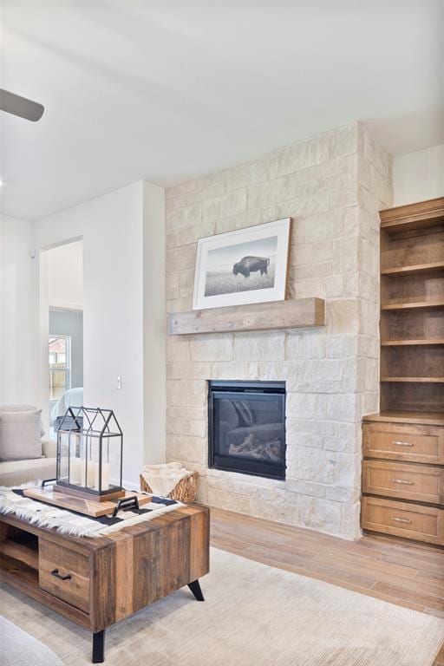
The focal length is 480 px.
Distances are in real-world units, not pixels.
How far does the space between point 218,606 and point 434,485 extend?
5.15 ft

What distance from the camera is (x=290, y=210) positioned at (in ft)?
11.8

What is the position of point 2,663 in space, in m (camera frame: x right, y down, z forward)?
(-0.52, 0.78, 1.13)

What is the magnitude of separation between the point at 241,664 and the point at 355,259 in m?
2.38

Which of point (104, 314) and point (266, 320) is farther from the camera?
point (104, 314)

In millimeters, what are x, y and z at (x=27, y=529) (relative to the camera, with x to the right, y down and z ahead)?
(-882, 890, 2164)

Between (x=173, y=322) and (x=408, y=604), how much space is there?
8.76 feet

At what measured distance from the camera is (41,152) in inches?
147

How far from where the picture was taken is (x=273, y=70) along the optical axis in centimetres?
270

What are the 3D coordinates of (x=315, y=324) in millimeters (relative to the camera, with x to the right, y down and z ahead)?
(632, -56, 3240)

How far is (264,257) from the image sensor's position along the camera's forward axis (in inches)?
143

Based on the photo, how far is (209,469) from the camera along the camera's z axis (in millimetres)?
4016

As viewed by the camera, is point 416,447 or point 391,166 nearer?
point 416,447

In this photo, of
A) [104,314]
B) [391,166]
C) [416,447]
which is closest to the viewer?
[416,447]

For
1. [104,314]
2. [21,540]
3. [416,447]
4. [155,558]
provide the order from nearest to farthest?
[155,558] < [21,540] < [416,447] < [104,314]

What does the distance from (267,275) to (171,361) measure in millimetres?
1305

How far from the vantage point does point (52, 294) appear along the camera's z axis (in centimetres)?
622

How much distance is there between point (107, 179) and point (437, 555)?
385cm

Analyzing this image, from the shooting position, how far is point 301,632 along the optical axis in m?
2.05

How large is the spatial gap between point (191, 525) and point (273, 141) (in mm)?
2730

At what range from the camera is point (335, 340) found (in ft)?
10.8

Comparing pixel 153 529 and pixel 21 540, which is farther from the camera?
pixel 21 540

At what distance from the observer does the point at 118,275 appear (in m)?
4.48
